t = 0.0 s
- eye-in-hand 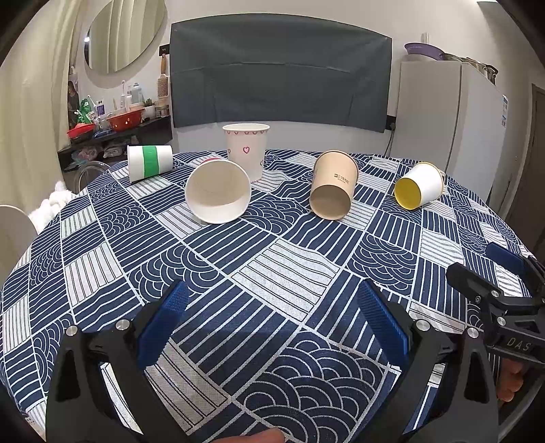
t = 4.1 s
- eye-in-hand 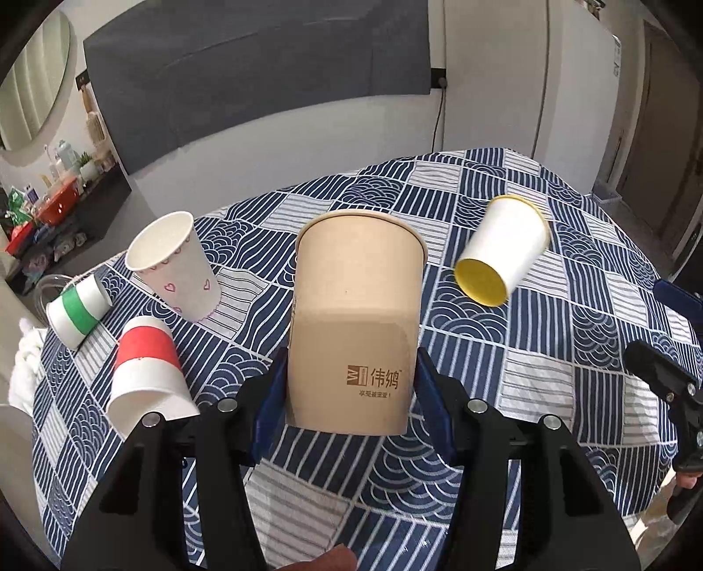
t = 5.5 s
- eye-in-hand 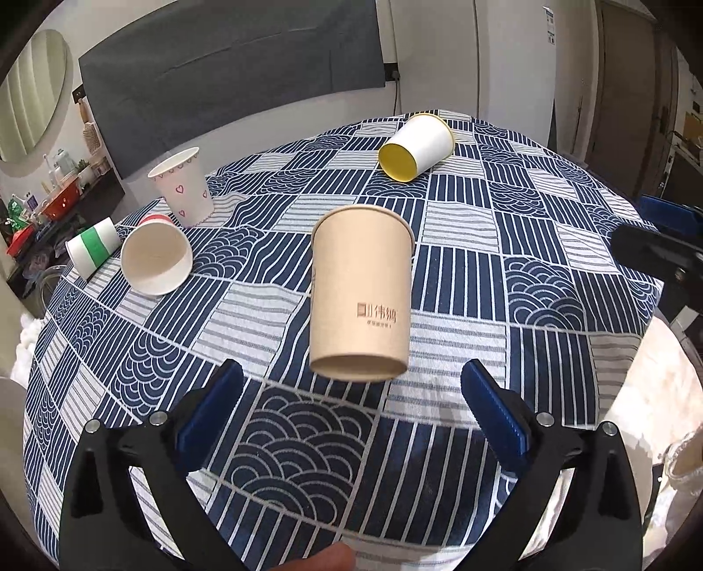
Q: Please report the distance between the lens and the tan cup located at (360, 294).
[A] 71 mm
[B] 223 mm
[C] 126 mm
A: [C]
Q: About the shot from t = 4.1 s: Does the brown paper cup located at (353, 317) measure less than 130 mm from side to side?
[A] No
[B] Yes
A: [B]
